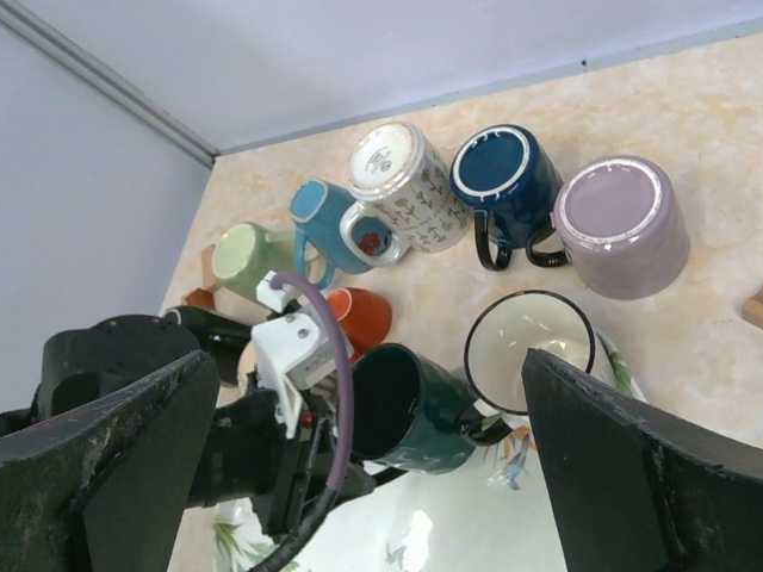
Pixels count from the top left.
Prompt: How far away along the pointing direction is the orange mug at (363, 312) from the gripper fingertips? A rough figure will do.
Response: 239 mm

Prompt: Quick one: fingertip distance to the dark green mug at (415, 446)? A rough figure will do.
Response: 229 mm

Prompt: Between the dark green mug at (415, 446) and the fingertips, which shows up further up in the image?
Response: the fingertips

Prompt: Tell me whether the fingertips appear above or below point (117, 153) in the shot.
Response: below

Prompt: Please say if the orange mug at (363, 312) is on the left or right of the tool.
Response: left

